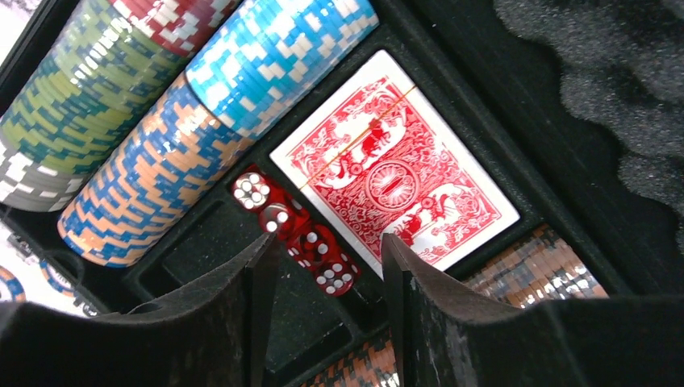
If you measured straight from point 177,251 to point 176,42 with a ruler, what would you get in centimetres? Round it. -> 11 cm
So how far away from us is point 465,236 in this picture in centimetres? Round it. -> 15 cm
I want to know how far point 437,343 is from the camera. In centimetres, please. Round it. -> 6 cm
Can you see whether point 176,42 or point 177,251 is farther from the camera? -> Point 177,251
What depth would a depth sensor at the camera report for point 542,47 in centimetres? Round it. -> 11 cm
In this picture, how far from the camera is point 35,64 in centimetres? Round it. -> 15 cm
